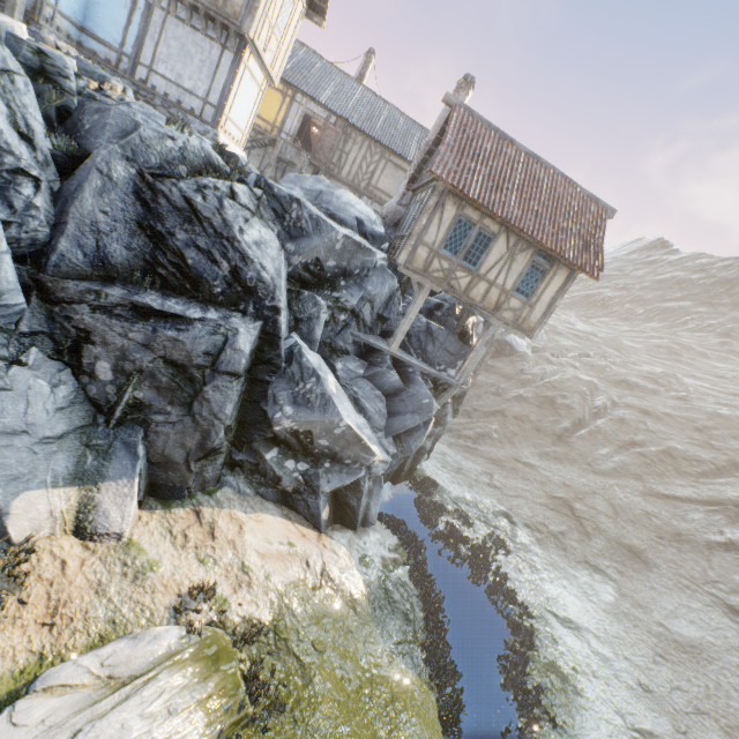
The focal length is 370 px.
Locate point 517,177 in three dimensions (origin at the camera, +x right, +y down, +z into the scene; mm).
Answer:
(5525, -7158, 13758)

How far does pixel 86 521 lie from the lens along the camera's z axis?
285 inches

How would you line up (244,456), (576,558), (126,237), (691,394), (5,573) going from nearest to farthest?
(5,573) < (126,237) < (244,456) < (576,558) < (691,394)

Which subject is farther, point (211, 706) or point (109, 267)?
point (109, 267)

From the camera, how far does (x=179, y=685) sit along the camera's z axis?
6.12 meters

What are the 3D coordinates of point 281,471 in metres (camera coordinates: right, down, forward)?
(-2.75, 3.18, 11.48)

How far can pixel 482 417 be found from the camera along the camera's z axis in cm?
3188

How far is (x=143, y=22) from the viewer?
1220 centimetres

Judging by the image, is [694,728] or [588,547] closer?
[694,728]

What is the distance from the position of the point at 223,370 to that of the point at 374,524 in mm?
9724

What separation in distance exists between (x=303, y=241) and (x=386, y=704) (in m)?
12.0

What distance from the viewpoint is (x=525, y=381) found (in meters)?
37.0

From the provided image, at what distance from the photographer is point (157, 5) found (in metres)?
12.1

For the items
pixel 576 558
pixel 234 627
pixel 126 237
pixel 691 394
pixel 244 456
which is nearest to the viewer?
pixel 234 627

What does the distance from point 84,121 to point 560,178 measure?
1542 cm

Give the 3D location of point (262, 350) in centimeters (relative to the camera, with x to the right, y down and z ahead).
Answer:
(-293, -52, 1012)

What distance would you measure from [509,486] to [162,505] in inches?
832

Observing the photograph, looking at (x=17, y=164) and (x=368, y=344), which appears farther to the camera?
(x=368, y=344)

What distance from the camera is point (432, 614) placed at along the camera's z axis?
12.4 metres

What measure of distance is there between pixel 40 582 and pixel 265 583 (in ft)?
14.3

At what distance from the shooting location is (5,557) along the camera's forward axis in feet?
19.9

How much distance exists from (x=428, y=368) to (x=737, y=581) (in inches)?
814

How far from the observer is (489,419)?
3148 cm
